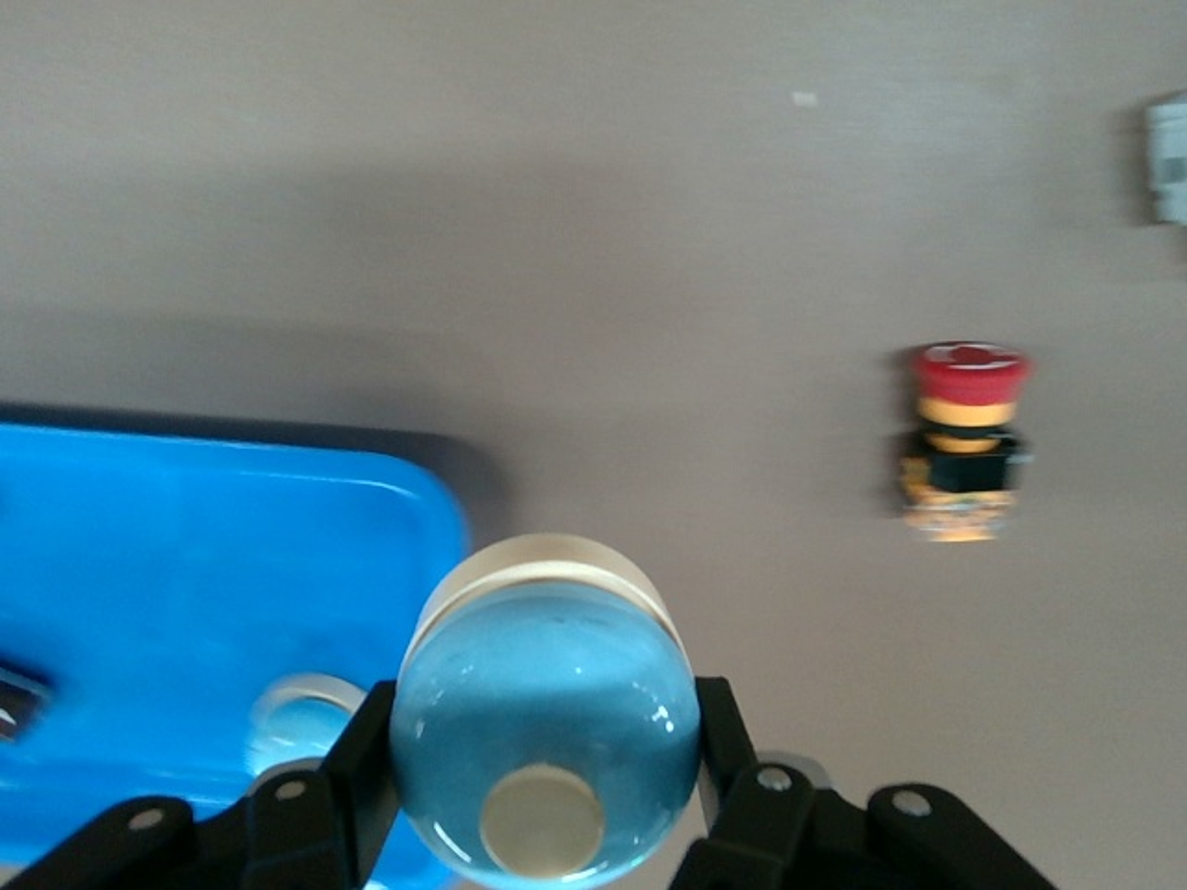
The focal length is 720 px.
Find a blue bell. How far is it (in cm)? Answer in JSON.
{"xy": [548, 714], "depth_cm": 11.9}
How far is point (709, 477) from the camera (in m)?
0.318
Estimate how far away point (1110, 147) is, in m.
0.261
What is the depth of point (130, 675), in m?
0.374
